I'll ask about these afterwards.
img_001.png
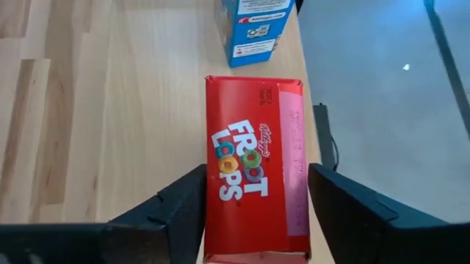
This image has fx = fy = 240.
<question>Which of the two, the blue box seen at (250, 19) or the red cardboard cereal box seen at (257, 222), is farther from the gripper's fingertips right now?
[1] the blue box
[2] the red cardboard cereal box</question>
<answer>[1] the blue box</answer>
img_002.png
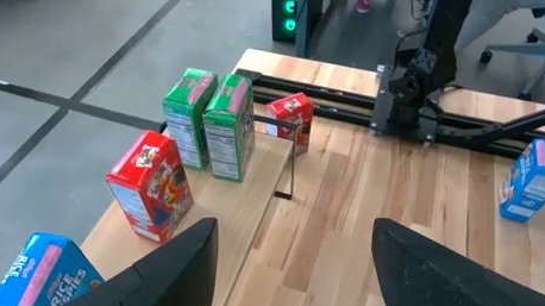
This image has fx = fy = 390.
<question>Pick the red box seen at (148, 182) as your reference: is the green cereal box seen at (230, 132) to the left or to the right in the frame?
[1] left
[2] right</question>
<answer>[2] right</answer>
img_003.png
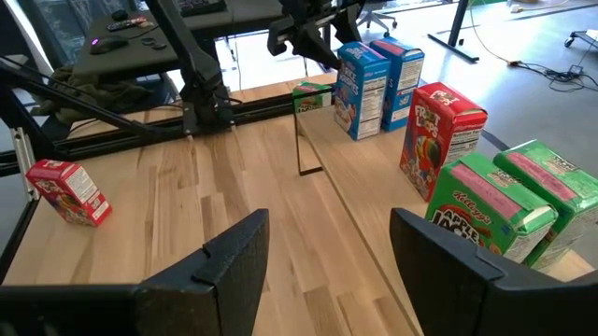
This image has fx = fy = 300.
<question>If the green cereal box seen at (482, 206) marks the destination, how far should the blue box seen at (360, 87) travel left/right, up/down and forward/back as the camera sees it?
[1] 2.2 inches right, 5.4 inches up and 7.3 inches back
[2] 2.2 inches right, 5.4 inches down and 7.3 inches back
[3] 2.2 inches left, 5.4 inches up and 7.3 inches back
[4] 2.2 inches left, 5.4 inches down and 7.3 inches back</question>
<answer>[2] 2.2 inches right, 5.4 inches down and 7.3 inches back</answer>
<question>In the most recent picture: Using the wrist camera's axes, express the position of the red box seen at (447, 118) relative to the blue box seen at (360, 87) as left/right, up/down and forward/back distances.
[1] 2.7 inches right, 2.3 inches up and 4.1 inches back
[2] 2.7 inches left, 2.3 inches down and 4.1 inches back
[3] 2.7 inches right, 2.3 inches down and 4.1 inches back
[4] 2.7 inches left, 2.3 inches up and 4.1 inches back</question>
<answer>[3] 2.7 inches right, 2.3 inches down and 4.1 inches back</answer>
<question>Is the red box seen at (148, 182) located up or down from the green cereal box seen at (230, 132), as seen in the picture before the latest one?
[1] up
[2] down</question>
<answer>[2] down</answer>
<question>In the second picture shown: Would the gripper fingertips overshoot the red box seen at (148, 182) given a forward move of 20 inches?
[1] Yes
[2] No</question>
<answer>[1] Yes</answer>
